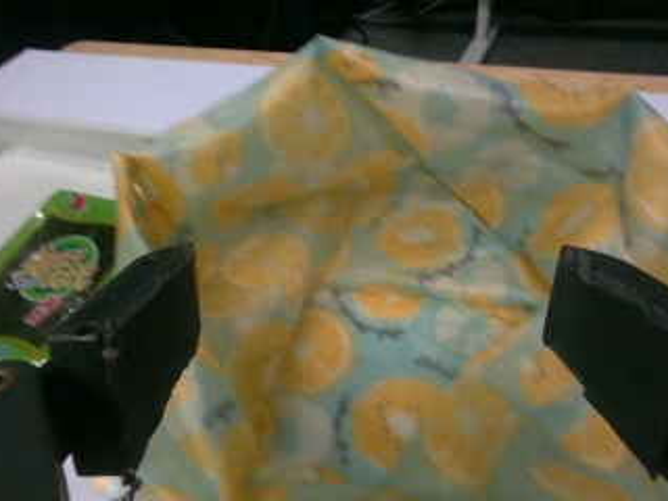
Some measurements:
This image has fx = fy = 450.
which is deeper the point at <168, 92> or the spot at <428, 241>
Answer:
point at <168, 92>
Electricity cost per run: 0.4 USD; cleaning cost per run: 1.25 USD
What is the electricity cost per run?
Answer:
0.4 USD
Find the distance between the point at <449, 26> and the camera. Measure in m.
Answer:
1.733
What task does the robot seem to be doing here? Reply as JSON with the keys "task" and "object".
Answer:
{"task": "possibly picking up or folding", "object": "patterned cloth"}
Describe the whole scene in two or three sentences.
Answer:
A crumpled, fruit-patterned fabric in pale blue-green and yellow fills most of the view, with dark gripper fingers on either side. A green and dark package lies at the left on a white surface. The background behind the table is dark.
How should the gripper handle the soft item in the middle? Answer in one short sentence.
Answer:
Pinch a raised fold and lift slowly so it doesn't snag.
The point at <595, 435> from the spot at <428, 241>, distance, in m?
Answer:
0.120
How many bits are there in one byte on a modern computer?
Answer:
Eight bits
